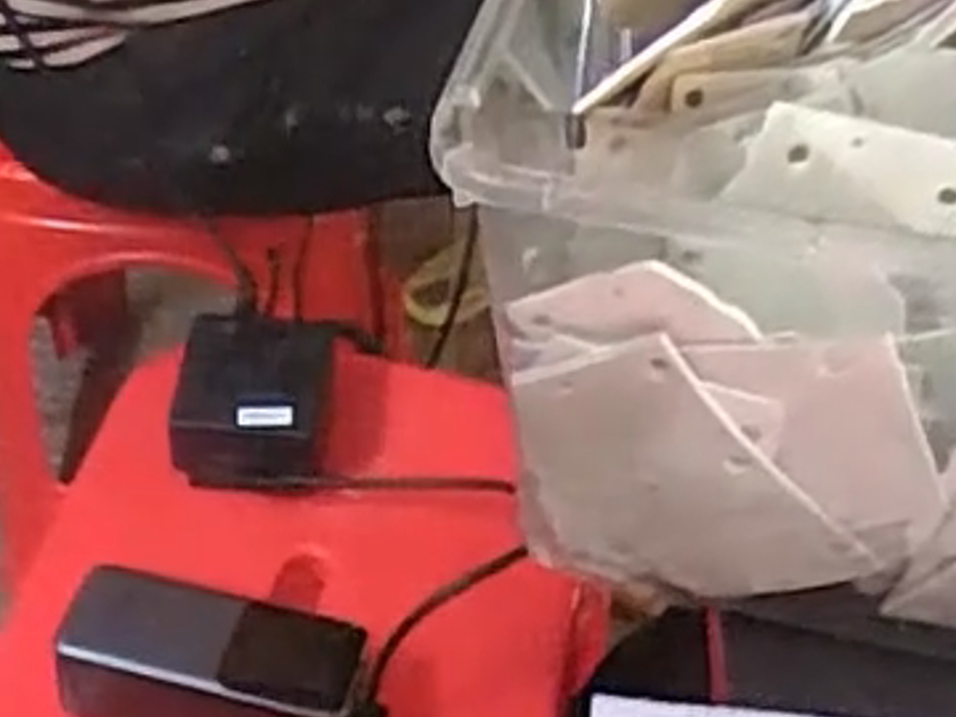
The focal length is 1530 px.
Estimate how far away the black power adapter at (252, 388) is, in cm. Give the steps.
Endpoints: (249, 310), (249, 488)
True size ≈ 8.9 cm
Apparent size = 488 − 310 = 178 px
Depth = focal length × true size ÷ apparent size = 1530 × 8.9 ÷ 178 = 76.5 cm
